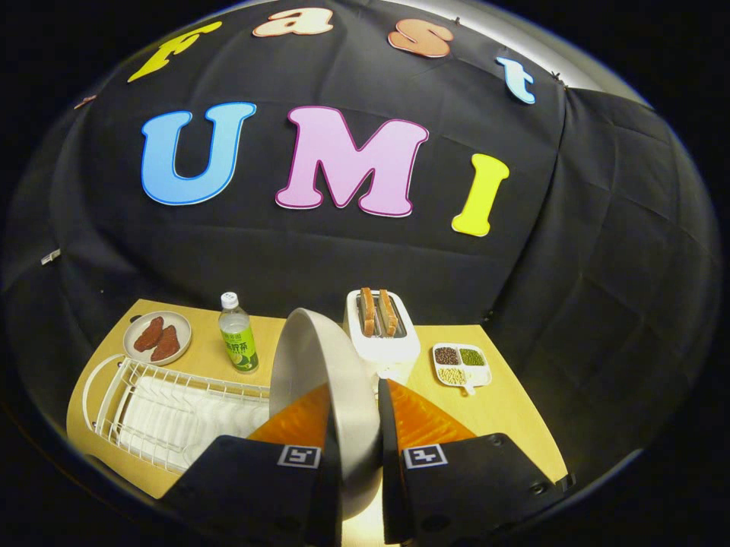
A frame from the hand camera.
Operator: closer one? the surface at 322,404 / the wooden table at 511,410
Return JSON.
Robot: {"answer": "surface at 322,404"}
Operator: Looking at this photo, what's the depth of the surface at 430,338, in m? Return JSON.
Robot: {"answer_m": 0.640}
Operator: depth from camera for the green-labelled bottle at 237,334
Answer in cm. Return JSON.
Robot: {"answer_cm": 36.9}
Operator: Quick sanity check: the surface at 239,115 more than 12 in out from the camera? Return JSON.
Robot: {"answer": true}
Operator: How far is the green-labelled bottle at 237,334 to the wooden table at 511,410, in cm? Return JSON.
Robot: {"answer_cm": 60.5}
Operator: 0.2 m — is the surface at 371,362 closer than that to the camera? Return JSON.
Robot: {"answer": false}
